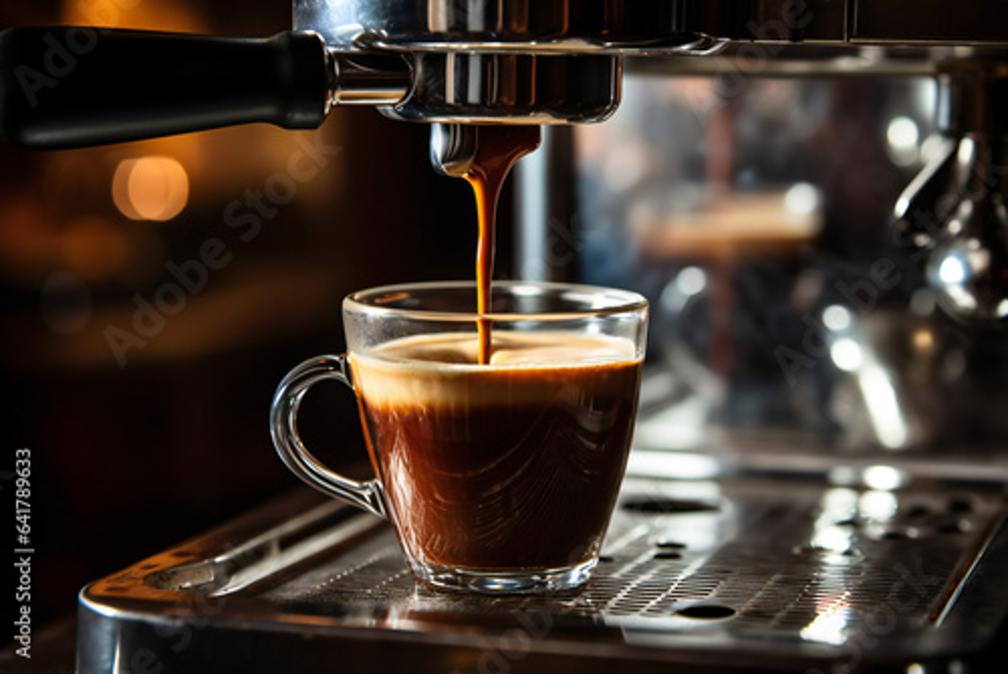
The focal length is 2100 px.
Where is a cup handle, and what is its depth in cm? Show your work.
Location: (301, 451)
Edges: (291, 370), (367, 511)
Span in pixels = √((367 - 291)² + (511 - 370)²) = 160 px
Real span ≈ 3.8 cm
Distance = focal length · real span / span in pixels = 2100 · 3.8 / 160 = 49.9 cm
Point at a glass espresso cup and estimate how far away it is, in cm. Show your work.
Location: (482, 424)
Edges: (277, 396), (627, 444)
Span in pixels = √((627 - 277)² + (444 - 396)²) = 353 px
Real span ≈ 8.0 cm
Distance = focal length · real span / span in pixels = 2100 · 8.0 / 353 = 47.6 cm
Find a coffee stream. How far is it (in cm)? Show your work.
Location: (486, 206)
Edges: (480, 364), (502, 126)
Span in pixels = √((502 - 480)² + (364 - 126)²) = 239 px
Real span ≈ 5.3 cm
Distance = focal length · real span / span in pixels = 2100 · 5.3 / 239 = 46.6 cm
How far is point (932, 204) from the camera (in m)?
0.55
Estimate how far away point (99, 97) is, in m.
0.40
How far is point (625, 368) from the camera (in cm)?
47.9
